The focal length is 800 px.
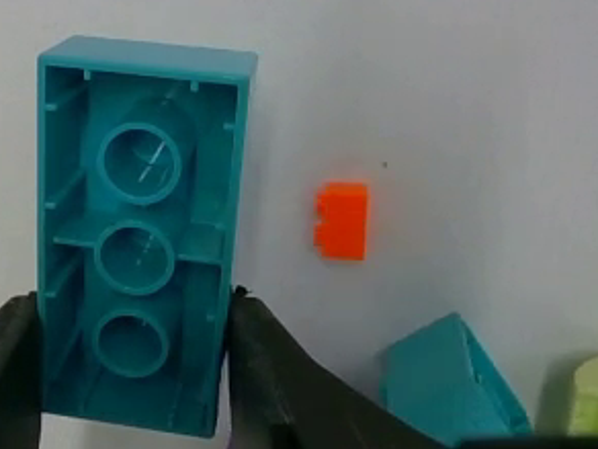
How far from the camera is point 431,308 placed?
19.4cm

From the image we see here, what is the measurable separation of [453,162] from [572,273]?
0.036 m

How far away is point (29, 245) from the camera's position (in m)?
0.199

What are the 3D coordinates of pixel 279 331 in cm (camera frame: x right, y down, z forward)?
(-0.3, 1.6, 12.4)

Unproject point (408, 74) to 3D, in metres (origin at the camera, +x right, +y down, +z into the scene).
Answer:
(0.023, -0.032, 0.178)

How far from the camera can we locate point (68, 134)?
0.122m

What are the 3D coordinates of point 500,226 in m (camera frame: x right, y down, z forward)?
(0.044, 0.000, 0.186)

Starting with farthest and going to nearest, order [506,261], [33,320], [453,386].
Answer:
[506,261] → [453,386] → [33,320]

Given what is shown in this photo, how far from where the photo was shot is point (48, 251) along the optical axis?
4.91 inches

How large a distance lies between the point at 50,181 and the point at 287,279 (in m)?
0.084

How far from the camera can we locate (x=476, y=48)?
175 millimetres

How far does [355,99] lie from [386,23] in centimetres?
1.7

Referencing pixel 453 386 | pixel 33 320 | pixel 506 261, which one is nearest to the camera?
pixel 33 320

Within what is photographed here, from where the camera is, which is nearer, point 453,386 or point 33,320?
point 33,320

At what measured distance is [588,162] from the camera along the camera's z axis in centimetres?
18.0

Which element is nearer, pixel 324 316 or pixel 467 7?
pixel 467 7

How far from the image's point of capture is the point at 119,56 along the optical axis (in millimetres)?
118

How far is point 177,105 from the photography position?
0.124m

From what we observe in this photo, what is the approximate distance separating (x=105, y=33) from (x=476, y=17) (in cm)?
8.1

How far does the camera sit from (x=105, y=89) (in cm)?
12.3

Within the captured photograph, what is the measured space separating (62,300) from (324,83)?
3.13 inches

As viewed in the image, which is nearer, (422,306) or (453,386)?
(453,386)

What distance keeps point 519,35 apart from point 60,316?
109 mm
